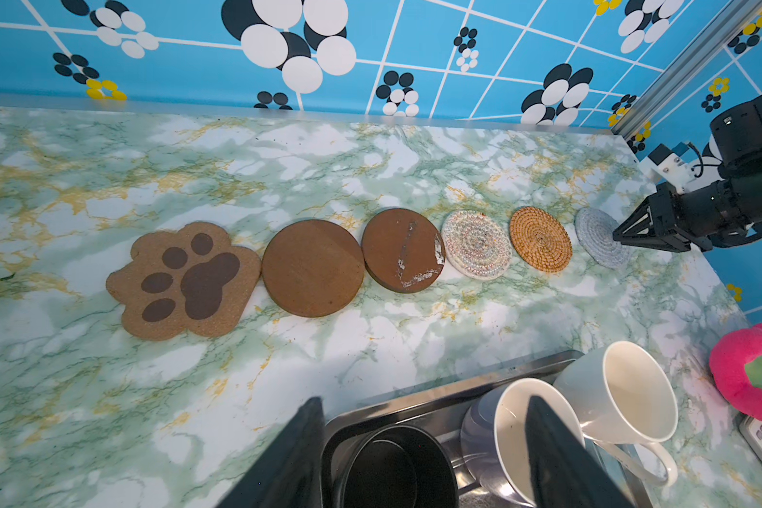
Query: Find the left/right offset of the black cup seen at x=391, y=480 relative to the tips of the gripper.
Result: For the black cup seen at x=391, y=480: 1.0 in left.
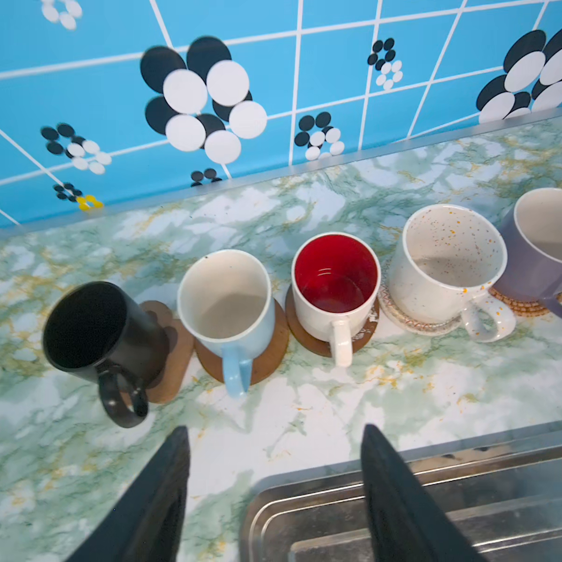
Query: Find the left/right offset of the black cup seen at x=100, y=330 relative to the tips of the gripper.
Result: For the black cup seen at x=100, y=330: 7.3 in left.
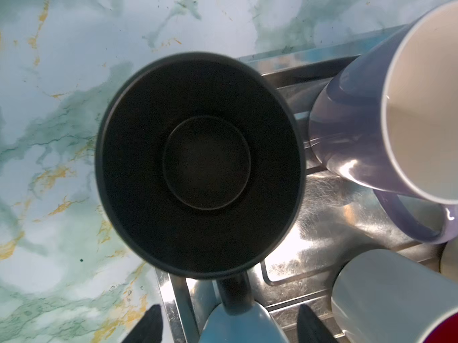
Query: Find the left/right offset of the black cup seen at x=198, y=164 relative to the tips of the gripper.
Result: For the black cup seen at x=198, y=164: 0.8 in left.
